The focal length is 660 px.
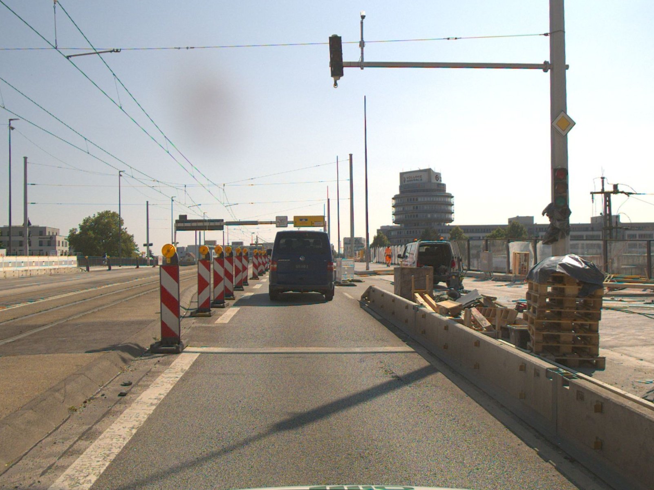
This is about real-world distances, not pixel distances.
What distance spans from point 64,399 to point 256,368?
270 cm

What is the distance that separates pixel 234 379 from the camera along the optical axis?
772cm

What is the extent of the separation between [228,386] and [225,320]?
21.2ft

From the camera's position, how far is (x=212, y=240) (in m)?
14.7

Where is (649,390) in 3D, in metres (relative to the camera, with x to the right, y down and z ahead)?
(3.36, 1.45, 6.87)

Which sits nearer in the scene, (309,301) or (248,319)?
(248,319)

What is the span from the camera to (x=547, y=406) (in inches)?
221

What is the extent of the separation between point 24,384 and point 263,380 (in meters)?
2.50

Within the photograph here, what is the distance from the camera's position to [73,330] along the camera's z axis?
11.0 metres

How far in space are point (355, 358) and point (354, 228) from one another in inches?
1971

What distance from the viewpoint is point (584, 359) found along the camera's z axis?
8.90m

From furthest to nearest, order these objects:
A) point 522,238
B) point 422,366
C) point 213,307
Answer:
point 522,238, point 213,307, point 422,366

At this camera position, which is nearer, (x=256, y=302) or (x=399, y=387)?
(x=399, y=387)

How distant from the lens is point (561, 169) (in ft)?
46.7

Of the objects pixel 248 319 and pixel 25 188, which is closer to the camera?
pixel 248 319

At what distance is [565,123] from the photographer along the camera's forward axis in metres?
14.4

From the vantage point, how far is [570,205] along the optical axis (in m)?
14.3

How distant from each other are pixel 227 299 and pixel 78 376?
9.87 metres

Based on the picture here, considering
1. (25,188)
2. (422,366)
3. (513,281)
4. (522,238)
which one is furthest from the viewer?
(25,188)

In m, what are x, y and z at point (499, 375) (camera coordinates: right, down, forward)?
(1.80, 1.31, 6.92)

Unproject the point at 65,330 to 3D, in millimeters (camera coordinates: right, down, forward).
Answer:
(-4412, 1369, 11133)

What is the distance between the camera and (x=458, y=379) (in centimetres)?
773

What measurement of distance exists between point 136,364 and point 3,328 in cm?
420
